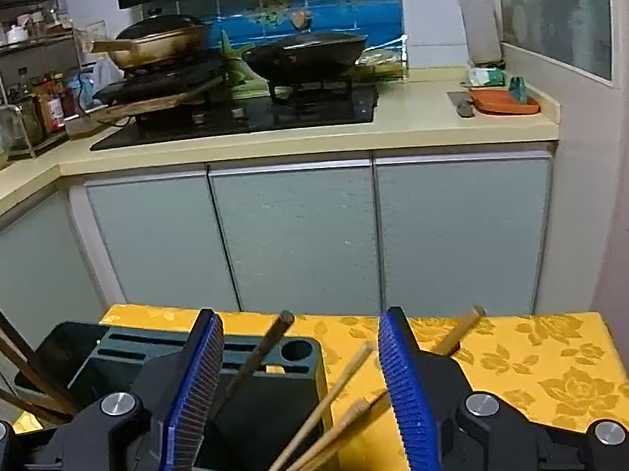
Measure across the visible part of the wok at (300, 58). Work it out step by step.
True size ≈ 28.4 cm
Edge pixels: (249, 66), (363, 49)
Size in pixels = √((363 - 249)² + (66 - 49)²) = 115 px
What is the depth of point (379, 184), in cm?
91.1
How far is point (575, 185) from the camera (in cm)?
71.1
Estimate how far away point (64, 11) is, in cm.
139.0
